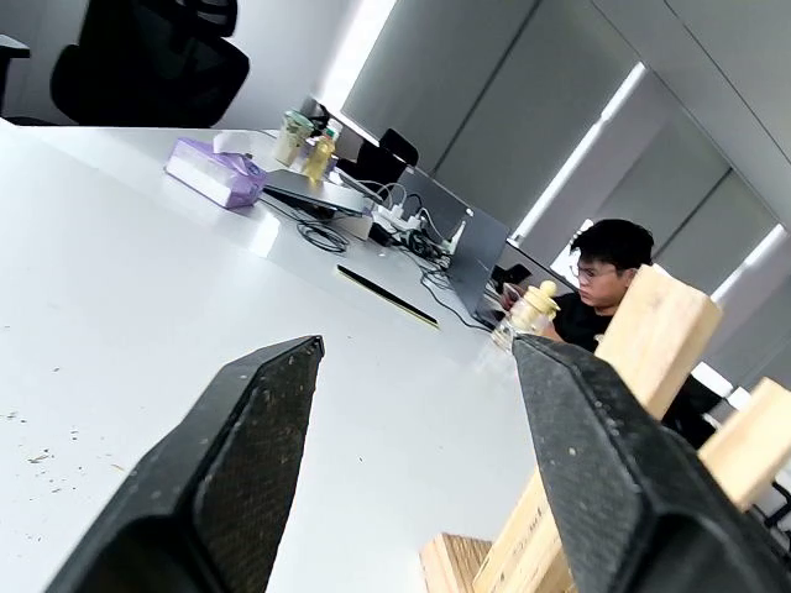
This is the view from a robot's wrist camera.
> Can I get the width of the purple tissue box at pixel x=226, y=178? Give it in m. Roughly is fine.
0.07m
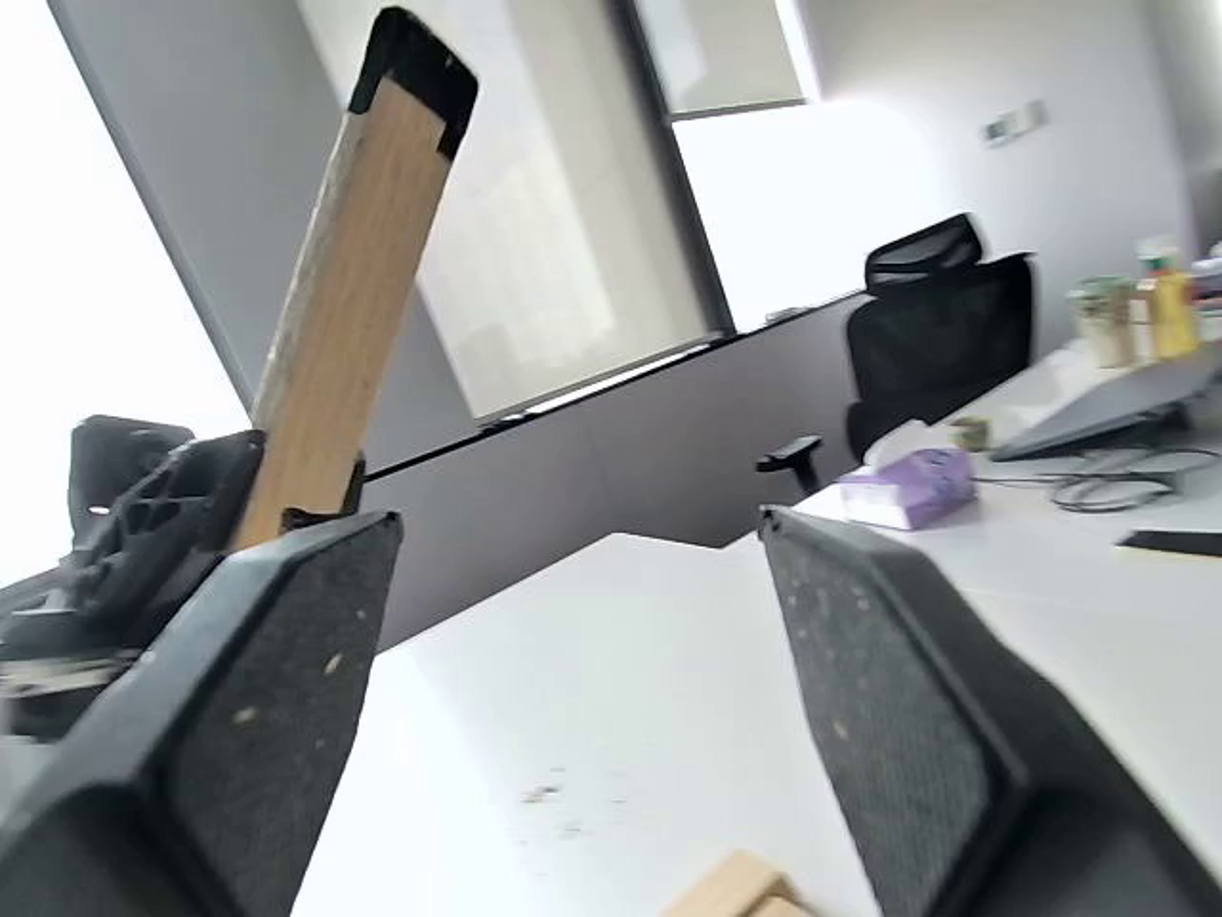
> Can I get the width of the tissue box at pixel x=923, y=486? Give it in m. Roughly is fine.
0.08m
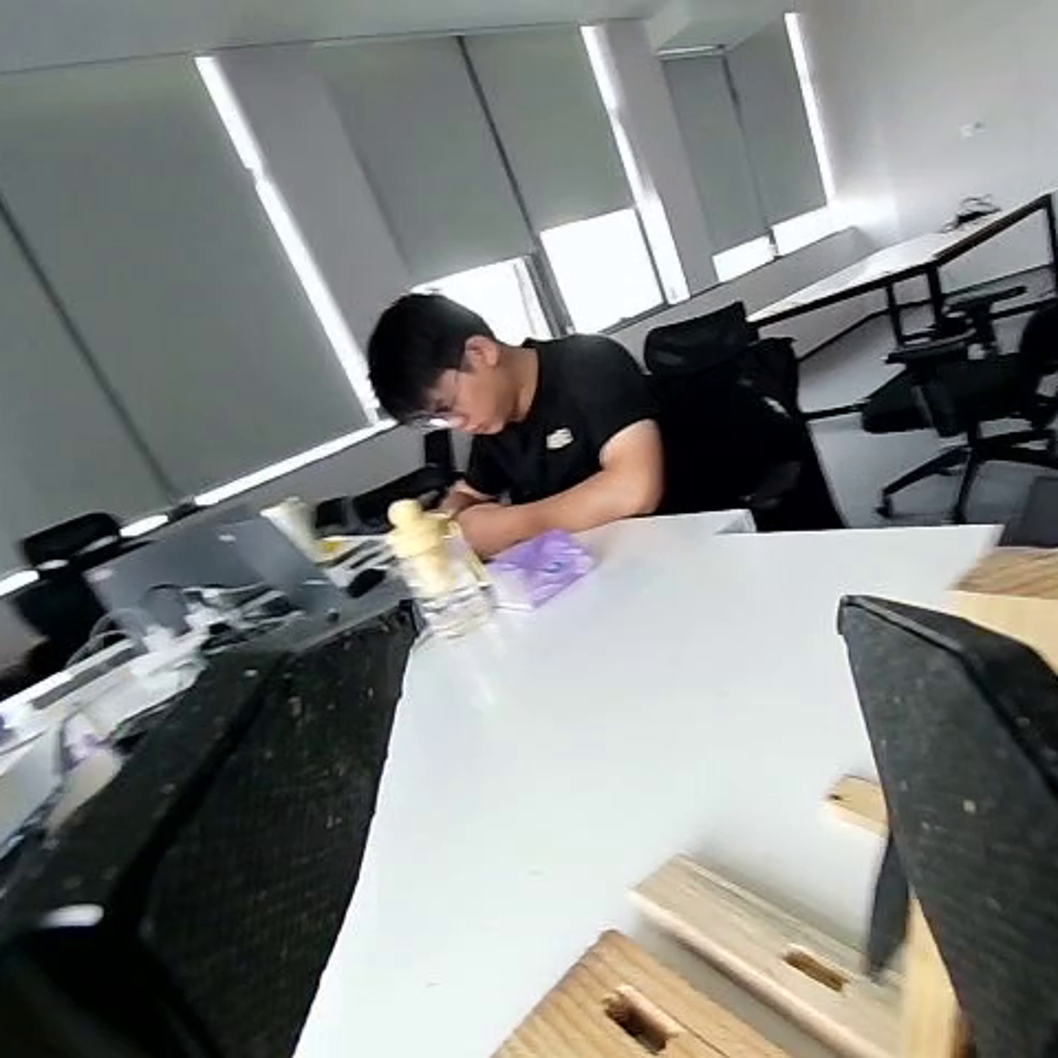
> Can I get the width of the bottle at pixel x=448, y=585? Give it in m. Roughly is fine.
0.09m
